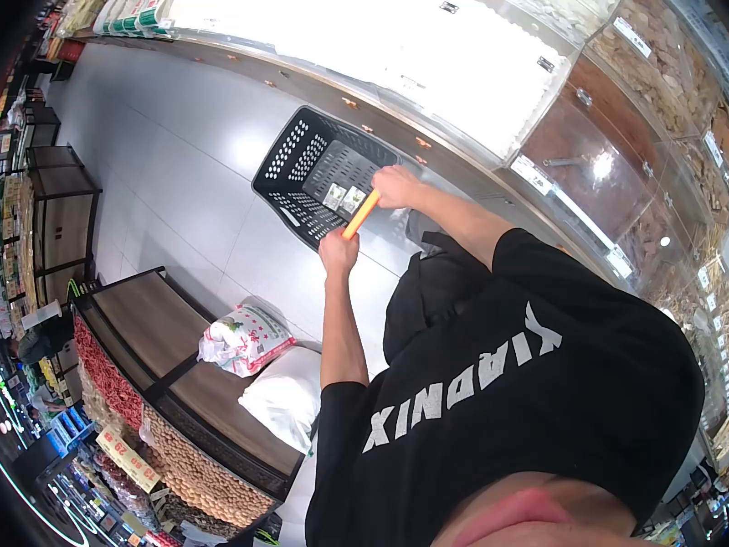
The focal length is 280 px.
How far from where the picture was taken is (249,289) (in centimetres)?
169.5

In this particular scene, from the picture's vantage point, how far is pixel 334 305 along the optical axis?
532 millimetres

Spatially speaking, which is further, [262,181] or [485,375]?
[262,181]

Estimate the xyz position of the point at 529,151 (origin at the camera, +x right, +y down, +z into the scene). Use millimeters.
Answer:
(340, -255, 469)

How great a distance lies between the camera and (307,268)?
157.6cm

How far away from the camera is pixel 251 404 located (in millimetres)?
1262

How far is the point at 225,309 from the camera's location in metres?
1.769

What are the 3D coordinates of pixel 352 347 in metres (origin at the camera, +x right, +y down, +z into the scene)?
(-0.021, 0.128, 0.479)

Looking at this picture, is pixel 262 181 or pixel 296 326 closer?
pixel 262 181

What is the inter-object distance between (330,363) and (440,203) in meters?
0.326

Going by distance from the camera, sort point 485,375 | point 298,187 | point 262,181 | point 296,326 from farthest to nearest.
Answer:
point 296,326 → point 298,187 → point 262,181 → point 485,375

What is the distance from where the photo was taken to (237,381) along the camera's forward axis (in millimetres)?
1372

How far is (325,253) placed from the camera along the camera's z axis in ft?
1.944

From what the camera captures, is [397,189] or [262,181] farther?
[262,181]

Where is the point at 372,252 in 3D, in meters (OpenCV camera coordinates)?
(0.042, -0.106, 1.426)

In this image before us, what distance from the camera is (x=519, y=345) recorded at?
0.250 meters

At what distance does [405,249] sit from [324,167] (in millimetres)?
597

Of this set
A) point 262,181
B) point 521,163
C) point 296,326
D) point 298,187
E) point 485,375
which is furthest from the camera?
point 296,326

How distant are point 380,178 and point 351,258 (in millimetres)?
176

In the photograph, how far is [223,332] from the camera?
138.3 centimetres

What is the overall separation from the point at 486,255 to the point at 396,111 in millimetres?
485

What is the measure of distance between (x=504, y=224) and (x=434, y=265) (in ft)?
0.673

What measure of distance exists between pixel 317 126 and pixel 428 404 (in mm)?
1151
